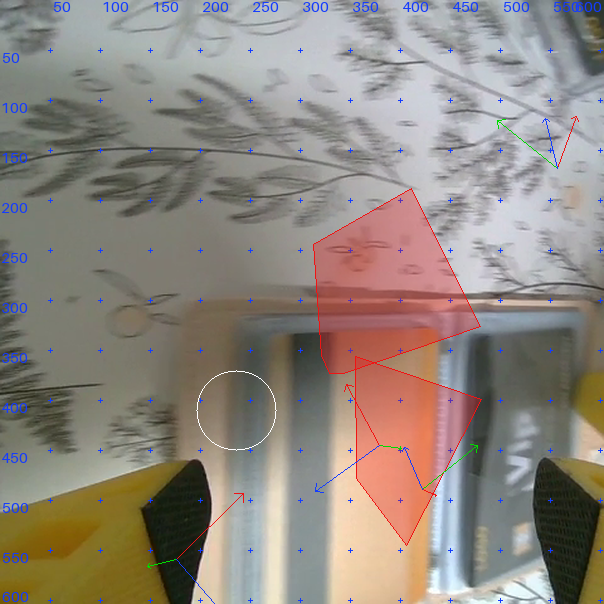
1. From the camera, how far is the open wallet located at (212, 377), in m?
From the viewpoint of this photo, the open wallet located at (212, 377) is 0.127 m away.
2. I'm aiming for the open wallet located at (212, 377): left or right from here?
The side of the gripper that the open wallet located at (212, 377) is on is the left.
